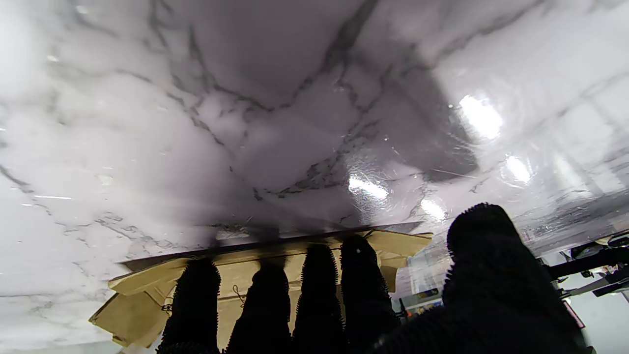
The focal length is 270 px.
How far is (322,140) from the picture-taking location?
8.4 cm

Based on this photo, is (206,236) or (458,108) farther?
(206,236)

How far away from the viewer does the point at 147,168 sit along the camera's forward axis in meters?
0.08

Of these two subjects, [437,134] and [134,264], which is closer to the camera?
[437,134]

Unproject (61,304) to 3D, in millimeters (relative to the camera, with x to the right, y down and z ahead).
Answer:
(-165, 83, 176)

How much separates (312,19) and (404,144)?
58 millimetres

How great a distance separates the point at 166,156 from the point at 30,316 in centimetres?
22.1

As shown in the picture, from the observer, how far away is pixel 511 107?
0.293ft

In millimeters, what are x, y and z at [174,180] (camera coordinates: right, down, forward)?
(-43, 0, 86)

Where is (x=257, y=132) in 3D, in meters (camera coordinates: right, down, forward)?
(-0.014, -0.013, 0.074)

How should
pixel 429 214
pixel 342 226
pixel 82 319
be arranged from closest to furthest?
pixel 342 226 < pixel 429 214 < pixel 82 319

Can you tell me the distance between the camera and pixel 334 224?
148 mm

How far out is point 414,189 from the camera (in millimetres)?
131

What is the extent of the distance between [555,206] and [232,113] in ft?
0.92

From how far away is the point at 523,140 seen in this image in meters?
0.11

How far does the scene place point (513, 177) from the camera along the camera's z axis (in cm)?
14.5

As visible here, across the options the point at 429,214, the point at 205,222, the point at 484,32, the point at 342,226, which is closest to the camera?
the point at 484,32

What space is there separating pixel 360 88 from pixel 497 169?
10.2 centimetres

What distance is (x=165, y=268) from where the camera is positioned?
5.10 inches

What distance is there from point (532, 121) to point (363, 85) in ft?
0.25

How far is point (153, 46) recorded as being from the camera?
0.05 metres

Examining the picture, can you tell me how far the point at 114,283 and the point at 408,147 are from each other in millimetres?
150

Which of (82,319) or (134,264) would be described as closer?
(134,264)
